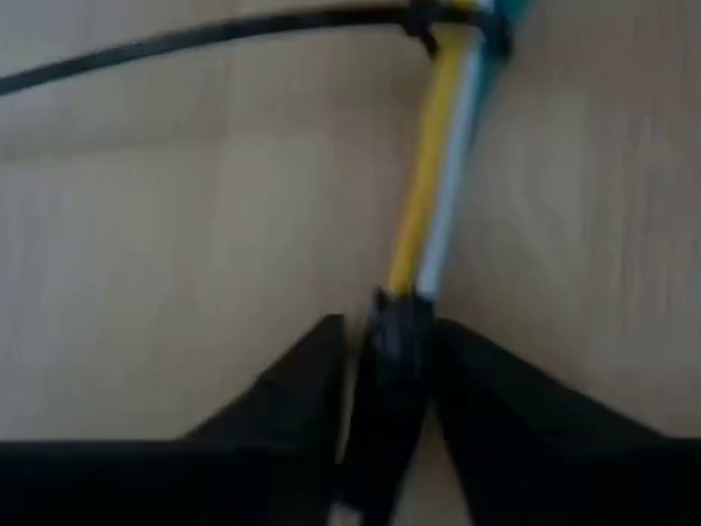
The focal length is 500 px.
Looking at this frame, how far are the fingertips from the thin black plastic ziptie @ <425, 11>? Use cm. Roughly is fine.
About 6 cm

